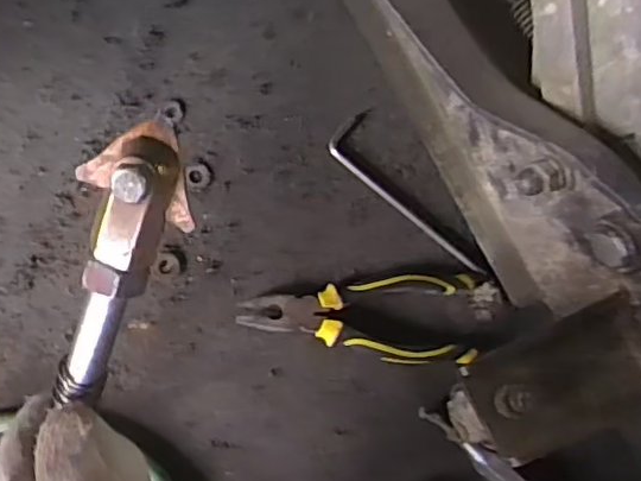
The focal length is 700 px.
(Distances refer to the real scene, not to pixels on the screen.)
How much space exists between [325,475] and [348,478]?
0.058ft

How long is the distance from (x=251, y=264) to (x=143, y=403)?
147 millimetres

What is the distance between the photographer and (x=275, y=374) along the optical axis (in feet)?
1.924

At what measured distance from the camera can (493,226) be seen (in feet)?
2.036

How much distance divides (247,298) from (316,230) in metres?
0.086

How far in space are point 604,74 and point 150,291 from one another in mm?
363

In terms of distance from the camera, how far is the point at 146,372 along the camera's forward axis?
0.567 m

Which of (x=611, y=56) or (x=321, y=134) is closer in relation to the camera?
(x=611, y=56)

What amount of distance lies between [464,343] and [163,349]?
0.852 ft

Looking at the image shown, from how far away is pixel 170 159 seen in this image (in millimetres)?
222

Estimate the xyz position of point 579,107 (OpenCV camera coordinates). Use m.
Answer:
(0.162, -0.085, 0.487)

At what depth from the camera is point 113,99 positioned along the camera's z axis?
595mm

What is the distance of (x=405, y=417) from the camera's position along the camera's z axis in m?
0.590

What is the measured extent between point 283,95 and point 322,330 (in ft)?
0.691

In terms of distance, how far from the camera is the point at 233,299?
0.581 m

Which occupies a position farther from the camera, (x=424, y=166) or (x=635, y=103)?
(x=424, y=166)

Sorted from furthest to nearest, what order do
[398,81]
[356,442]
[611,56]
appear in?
[398,81] → [356,442] → [611,56]

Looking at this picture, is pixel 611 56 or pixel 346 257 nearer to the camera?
pixel 611 56

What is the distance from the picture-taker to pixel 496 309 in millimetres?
624

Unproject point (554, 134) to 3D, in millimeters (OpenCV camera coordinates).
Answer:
(147, -67, 486)

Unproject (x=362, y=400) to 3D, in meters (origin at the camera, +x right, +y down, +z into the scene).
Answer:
(0.033, 0.134, 0.592)

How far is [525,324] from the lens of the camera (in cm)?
62.0

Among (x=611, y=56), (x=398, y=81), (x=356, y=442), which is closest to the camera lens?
(x=611, y=56)
